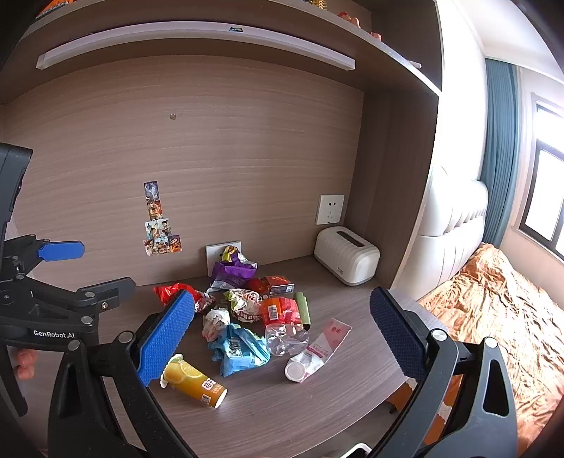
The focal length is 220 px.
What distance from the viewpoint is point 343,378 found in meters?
0.290

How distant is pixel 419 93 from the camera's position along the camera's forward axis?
0.334 metres

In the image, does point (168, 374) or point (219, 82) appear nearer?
point (168, 374)

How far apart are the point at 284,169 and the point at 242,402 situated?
46.3 cm

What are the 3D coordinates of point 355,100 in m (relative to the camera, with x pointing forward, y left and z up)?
(0.478, -0.197, 0.350)

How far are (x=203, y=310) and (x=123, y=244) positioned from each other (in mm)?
224

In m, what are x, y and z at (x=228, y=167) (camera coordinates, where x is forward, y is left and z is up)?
(0.420, 0.107, 0.130)

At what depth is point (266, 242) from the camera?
0.546 metres

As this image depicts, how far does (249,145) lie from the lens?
1.374 feet

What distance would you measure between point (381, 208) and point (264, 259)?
0.333m

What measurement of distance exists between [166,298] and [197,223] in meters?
0.171

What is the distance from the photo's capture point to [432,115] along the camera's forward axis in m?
0.330

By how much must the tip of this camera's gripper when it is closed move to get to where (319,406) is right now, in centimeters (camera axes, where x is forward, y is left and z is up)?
(11.4, -5.6, -22.5)

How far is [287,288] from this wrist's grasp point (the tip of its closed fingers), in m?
0.340

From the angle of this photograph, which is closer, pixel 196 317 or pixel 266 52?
pixel 266 52

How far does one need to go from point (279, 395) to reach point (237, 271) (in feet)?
0.859

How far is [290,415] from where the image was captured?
0.746 ft

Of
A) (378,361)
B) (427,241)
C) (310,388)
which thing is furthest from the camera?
(427,241)

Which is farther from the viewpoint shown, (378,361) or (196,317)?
(196,317)

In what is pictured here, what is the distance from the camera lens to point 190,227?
17.16 inches

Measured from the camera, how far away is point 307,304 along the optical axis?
426 mm

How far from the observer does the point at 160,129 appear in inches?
12.65

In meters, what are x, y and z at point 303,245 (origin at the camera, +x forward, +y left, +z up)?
(0.609, -0.061, -0.038)

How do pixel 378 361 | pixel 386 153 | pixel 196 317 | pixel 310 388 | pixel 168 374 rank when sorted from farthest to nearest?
pixel 386 153, pixel 196 317, pixel 378 361, pixel 310 388, pixel 168 374

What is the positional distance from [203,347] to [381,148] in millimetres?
588

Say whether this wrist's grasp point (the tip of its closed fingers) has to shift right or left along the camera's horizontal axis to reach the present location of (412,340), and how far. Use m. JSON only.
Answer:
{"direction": "right", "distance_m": 0.051}

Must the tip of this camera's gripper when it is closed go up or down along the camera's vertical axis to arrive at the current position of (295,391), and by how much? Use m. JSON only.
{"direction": "down", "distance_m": 0.210}
